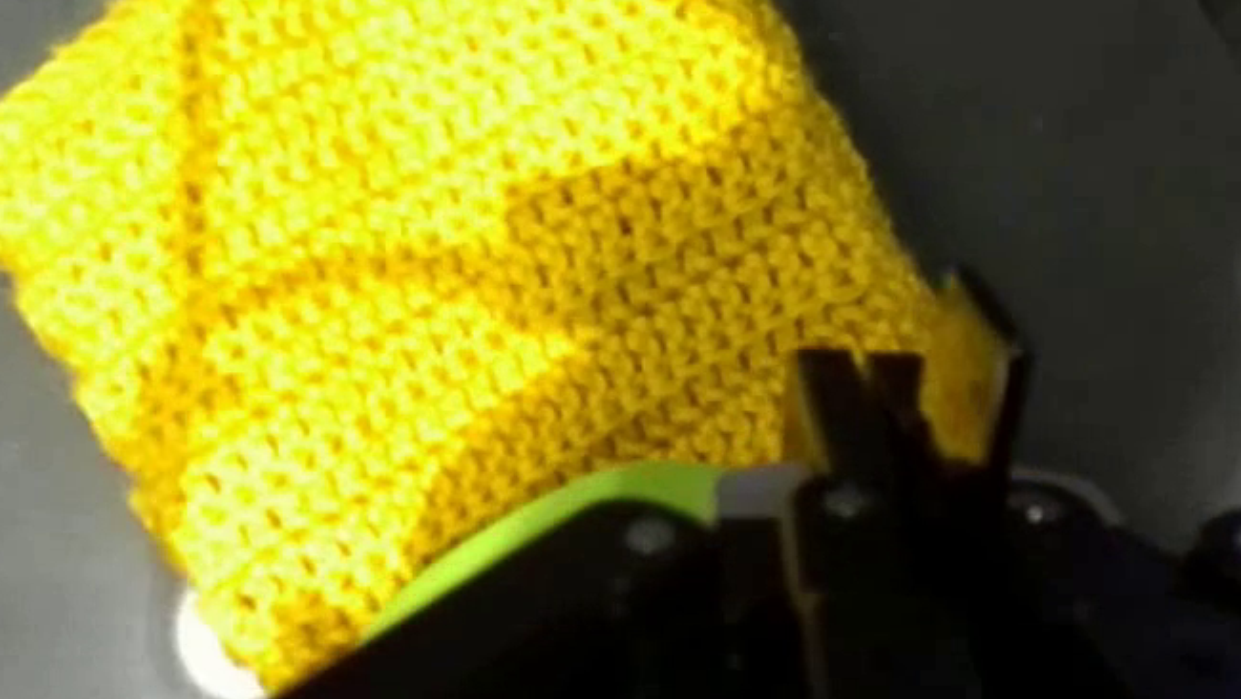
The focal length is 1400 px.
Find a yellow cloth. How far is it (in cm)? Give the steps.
Position in the image: (424, 172)
Endpoints: (127, 473), (805, 64)
Size in pixels = sqrt((805 - 127)^2 + (473 - 64)^2) = 792 px
Actual size: about 16.5 cm
Depth = focal length * actual size / size in pixels = 1400 * 16.5 / 792 = 29.2 cm
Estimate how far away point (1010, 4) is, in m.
0.318
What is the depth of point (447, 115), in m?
0.297
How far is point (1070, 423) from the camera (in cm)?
31.3
